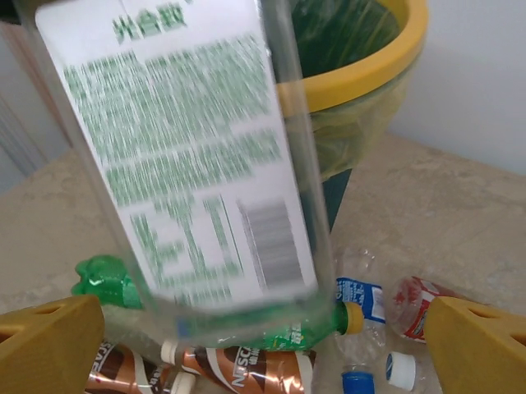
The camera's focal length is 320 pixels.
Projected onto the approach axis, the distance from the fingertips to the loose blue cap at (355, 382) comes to 13.0 centimeters.
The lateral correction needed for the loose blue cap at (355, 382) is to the right.
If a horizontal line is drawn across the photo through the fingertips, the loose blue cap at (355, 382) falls below it.
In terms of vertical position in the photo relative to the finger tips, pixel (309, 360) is further down.
